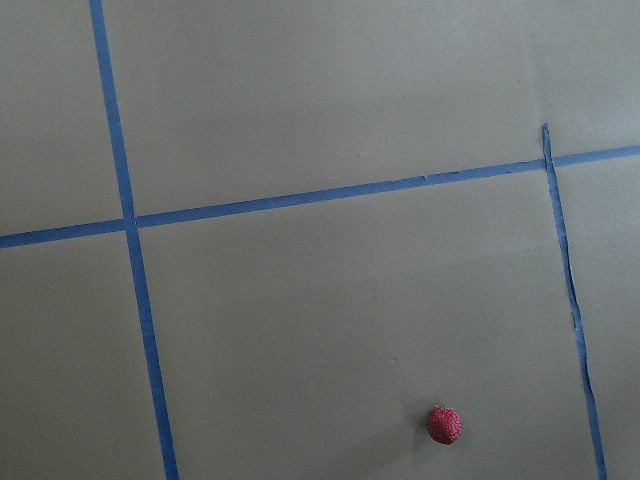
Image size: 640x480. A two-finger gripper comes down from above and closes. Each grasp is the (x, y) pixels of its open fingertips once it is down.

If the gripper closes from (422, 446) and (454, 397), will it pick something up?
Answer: Yes

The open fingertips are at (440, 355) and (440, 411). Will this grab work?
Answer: No

